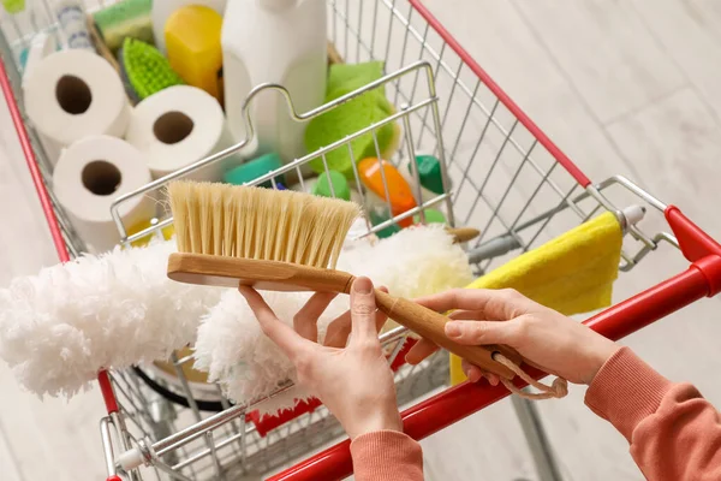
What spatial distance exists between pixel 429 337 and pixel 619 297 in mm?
735

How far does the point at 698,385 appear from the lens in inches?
40.9

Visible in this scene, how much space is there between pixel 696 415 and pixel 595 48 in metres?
1.09

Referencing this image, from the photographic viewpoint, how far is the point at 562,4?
4.70 feet

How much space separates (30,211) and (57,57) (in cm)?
45

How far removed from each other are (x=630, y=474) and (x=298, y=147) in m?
0.67

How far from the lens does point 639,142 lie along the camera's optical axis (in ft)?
4.15

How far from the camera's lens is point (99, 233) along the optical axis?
0.79 meters

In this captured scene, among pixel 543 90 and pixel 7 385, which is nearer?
pixel 7 385

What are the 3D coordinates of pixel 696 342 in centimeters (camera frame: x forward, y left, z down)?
(108, -54, 16)

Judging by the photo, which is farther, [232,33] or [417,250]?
[232,33]

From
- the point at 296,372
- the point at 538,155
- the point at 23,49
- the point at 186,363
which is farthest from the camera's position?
the point at 538,155

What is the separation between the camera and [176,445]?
20.3 inches

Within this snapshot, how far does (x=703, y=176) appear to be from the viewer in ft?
4.01

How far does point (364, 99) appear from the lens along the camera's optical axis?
866mm

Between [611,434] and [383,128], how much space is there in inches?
22.5

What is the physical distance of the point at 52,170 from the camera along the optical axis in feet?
2.87

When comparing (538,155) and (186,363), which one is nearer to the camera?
(186,363)

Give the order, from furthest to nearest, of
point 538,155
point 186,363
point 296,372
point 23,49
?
point 538,155 > point 23,49 > point 186,363 > point 296,372

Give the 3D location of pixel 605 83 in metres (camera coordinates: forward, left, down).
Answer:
(1.33, -0.48, -0.31)

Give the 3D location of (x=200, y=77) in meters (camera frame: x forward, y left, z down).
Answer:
(0.91, 0.22, -0.22)

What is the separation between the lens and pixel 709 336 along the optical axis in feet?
3.55

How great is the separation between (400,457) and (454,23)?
1.15 meters
